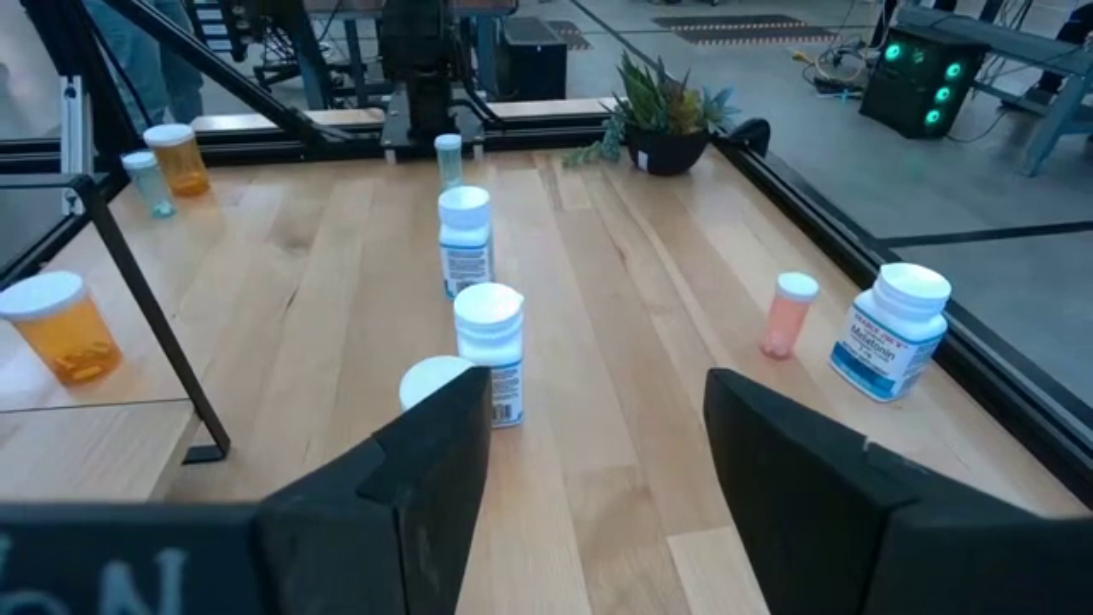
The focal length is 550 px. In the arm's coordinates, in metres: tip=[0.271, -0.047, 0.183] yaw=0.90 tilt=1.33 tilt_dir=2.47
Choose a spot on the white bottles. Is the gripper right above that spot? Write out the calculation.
White bottles: at (490, 347)
Going straight down, the gripper lands: below the picture
Offset right in the picture ≈ -0.042 m
Offset up in the picture ≈ 0.169 m
Picture right, in the arm's axes = (cos(yaw), sin(yaw)) = (cos(0.90), sin(0.90)) = (0.622, 0.783)
Picture up, in the arm's axes = (-sin(yaw), cos(yaw)) = (-0.783, 0.622)
Move = offset right × picture right + offset up × picture up = -0.042 × (0.622, 0.783) + 0.169 × (-0.783, 0.622) = (-0.158, 0.072) m
Goal = tip + move = (0.271, -0.047) + (-0.158, 0.072) = (0.113, 0.025) m
Distance to move = √((-0.158)² + 0.072²) = 0.174 m
Lined up (within 0.02 m)? 0.174 ≥ 0.02, so no
